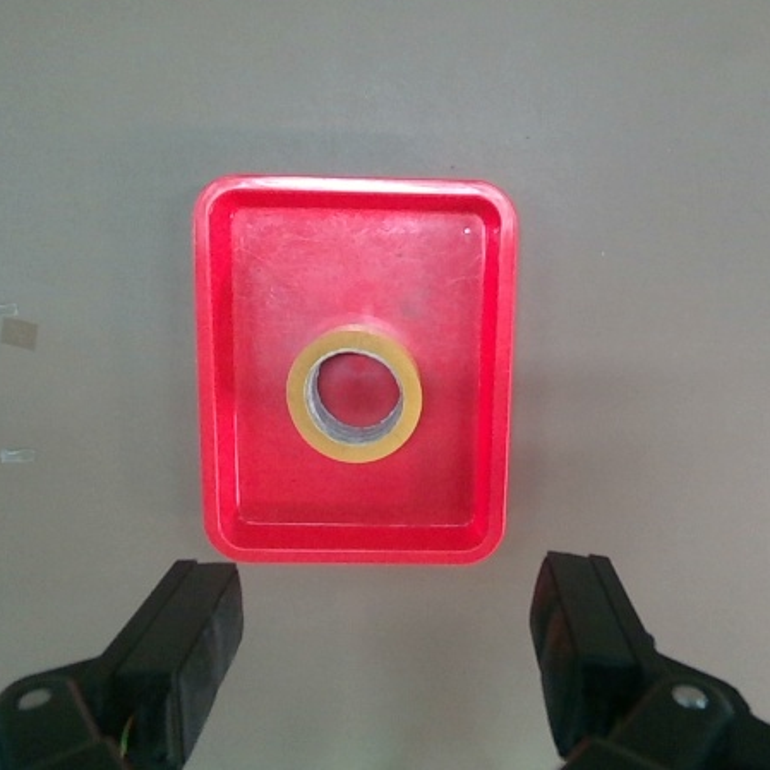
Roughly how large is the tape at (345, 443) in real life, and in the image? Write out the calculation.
Real size ≈ 11.2 cm
Edges: (354, 326), (354, 462)
Apparent size = 462 - 326 = 136 px
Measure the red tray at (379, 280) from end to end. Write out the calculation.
Real size ≈ 32.8 cm
Edges: (347, 560), (356, 180)
Apparent size = √((356 - 347)² + (560 - 180)²) = 380 px
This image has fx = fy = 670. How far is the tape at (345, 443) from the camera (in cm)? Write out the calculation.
Depth = focal length × real size / apparent size = 670 × 11.2 / 136 = 55.2 cm
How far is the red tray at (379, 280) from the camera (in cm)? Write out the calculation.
Depth = focal length × real size / apparent size = 670 × 32.8 / 380 = 57.8 cm
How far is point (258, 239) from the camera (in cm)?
56.8
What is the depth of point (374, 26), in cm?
54.3
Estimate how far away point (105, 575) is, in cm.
61.6
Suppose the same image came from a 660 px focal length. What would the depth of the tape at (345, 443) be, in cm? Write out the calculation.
Depth = focal length × real size / apparent size = 660 × 11.2 / 136 = 54.4 cm
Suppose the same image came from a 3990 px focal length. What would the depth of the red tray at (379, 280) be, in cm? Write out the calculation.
Depth = focal length × real size / apparent size = 3990 × 32.8 / 380 = 344.4 cm
